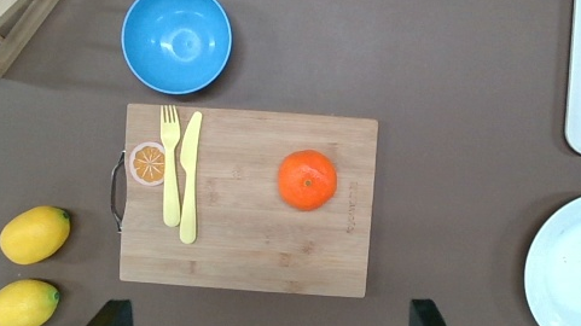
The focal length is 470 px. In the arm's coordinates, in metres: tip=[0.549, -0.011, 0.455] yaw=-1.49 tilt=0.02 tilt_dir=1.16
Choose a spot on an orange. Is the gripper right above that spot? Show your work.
Orange: pixel (307, 170)
Spot straight below the gripper: (301, 158)
Gap right in the image ~ 0.008 m
Gap up in the image ~ -0.014 m
Image right, in the arm's axes = (cos(yaw), sin(yaw)) = (cos(-1.49), sin(-1.49)) = (0.081, -0.997)
Image up, in the arm's axes = (-sin(yaw), cos(yaw)) = (0.997, 0.081)
Move = gap right * image right + gap up * image up = 0.008 * (0.081, -0.997) + (-0.014) * (0.997, 0.081) = (-0.013, -0.009) m
Goal = tip + move = (0.549, -0.011) + (-0.013, -0.009) = (0.536, -0.020) m
Distance to move = sqrt((-0.013)**2 + (-0.009)**2) = 0.016 m
Lined up (within 0.02 m)? 0.016 < 0.02, so yes
